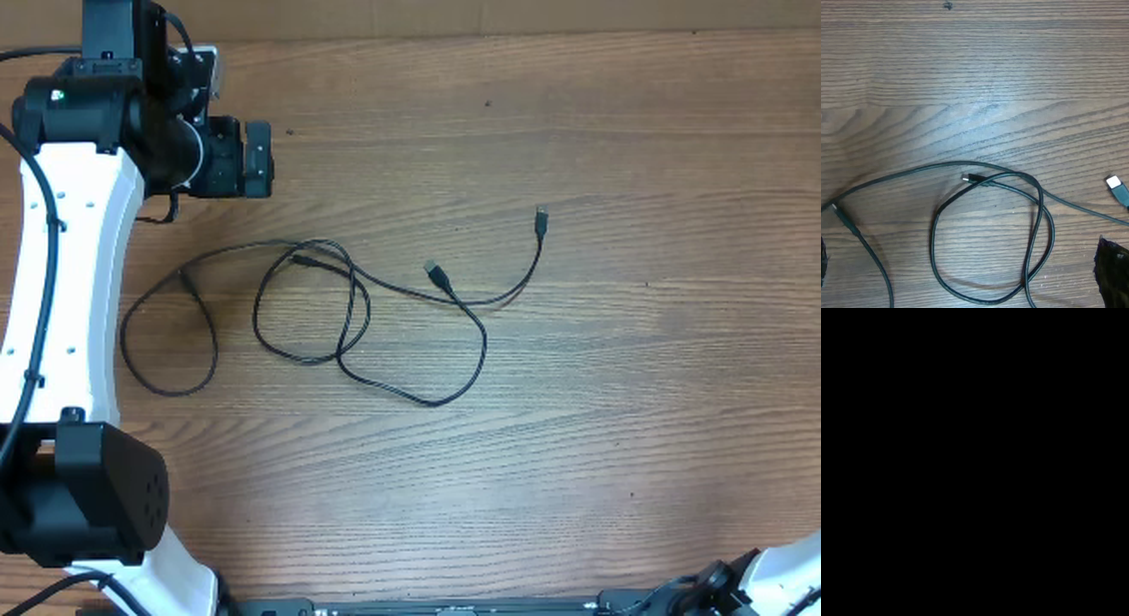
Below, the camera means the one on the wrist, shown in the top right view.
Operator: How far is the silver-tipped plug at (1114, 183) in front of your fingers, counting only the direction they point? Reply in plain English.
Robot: Approximately 211 millimetres.
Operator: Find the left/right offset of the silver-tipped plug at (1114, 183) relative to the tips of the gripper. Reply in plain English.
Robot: Something like 179 millimetres to the right.
